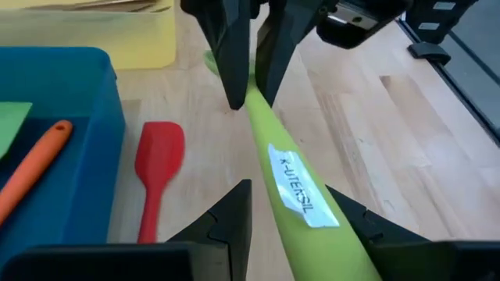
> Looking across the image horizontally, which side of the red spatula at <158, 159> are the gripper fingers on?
Right
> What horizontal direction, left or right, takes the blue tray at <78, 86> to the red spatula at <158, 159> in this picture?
Right
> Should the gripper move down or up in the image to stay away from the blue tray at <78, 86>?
Down
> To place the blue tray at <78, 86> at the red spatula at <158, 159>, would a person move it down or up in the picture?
Down
